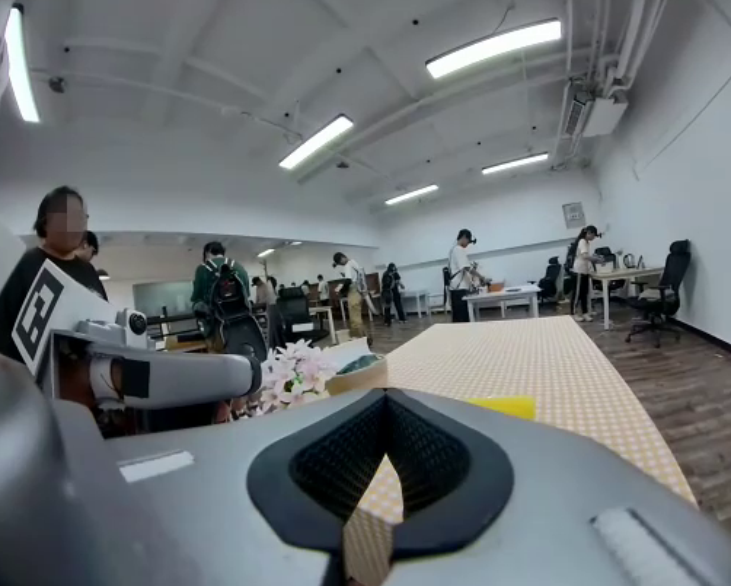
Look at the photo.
Operator: Is the spot at column 254, row 107 less than 5 metres out from the lens?
Robot: yep
Operator: Quick one: depth of the spot at column 554, row 385? In m, please. Leave out the unit.
Robot: 0.41
Operator: What's the camera-distance offset of the spot at column 283, row 215 beyond the spot at column 473, row 353? In m, please. Leave out the unit.
Robot: 3.07
Operator: what depth is the spot at column 236, row 156 at
In m, please. Leave out the unit.
Robot: 3.07
